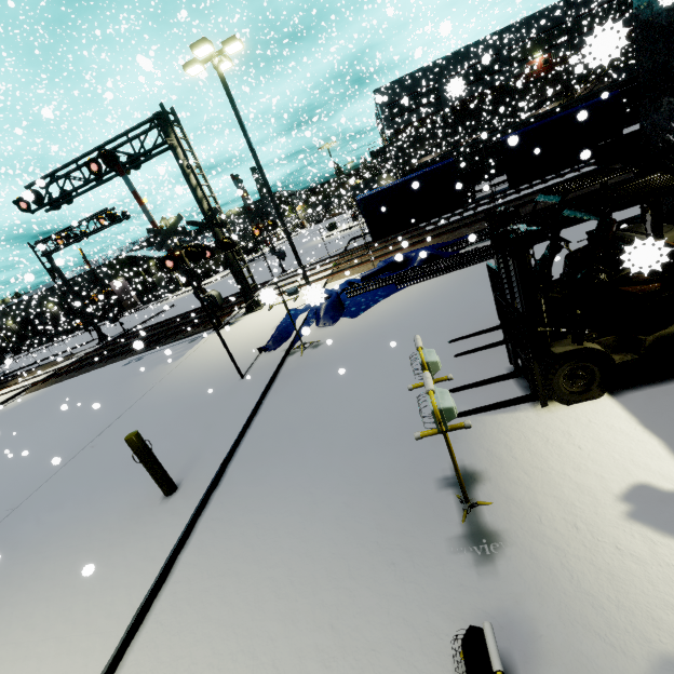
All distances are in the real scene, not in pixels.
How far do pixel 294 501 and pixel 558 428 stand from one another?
11.0 ft

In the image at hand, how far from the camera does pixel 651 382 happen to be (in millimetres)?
4109

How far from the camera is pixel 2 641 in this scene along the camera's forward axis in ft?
13.3

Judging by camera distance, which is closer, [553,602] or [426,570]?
[553,602]

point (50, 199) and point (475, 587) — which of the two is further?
point (50, 199)

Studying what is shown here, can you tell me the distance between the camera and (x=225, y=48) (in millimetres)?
12995

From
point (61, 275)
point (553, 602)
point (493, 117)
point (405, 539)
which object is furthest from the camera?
point (493, 117)

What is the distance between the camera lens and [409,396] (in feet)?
18.7

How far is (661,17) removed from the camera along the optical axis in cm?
484

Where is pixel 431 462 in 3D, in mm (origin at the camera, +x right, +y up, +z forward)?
(1167, -1553, 4248)

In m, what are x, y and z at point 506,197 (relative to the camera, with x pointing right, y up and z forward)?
(9.36, 7.72, 19.12)

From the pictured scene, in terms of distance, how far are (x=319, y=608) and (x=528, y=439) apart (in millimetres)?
2869

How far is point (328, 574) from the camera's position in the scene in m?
3.44

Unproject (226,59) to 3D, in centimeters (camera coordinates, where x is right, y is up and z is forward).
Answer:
(-443, 1109, 1390)

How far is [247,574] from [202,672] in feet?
2.78

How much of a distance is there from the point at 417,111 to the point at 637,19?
50.8 m

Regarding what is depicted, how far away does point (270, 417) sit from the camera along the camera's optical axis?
6.84 m

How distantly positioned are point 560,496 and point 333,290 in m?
11.7

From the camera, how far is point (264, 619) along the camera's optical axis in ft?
10.8

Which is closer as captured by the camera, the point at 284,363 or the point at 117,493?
the point at 117,493

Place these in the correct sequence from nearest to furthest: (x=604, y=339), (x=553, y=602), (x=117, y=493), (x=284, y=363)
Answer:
(x=553, y=602) < (x=604, y=339) < (x=117, y=493) < (x=284, y=363)

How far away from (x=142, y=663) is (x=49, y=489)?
18.8 feet

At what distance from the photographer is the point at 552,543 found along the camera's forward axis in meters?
2.95
